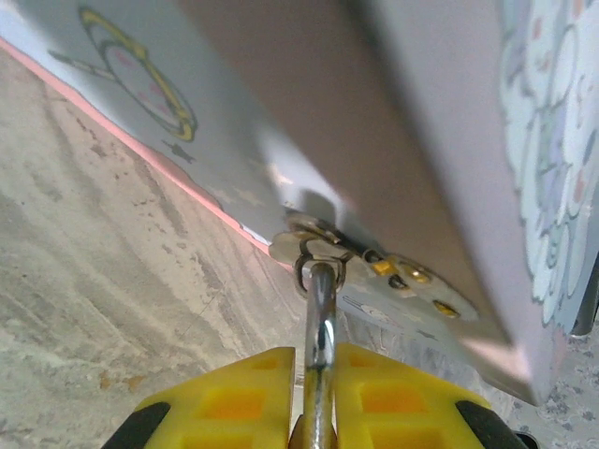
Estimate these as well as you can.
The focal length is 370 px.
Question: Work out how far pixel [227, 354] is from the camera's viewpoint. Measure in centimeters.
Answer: It's 11.4 cm away.

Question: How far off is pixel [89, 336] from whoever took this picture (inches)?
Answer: About 3.3 in.

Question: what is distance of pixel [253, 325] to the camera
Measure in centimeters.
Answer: It's 11.9 cm away.

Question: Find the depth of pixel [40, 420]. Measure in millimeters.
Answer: Approximately 79 mm.

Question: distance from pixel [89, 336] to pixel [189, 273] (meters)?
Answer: They're about 0.027 m apart.

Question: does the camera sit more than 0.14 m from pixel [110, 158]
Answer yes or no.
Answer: No.

